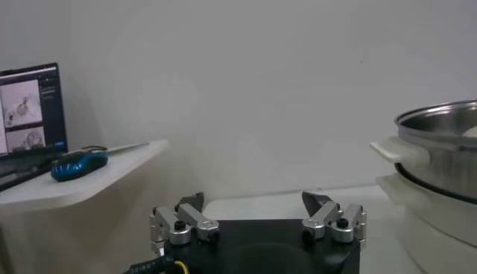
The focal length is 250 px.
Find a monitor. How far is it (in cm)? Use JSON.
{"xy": [30, 104], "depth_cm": 63.7}
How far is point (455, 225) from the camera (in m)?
0.28
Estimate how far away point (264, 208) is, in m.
0.63
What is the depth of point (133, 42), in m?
0.68
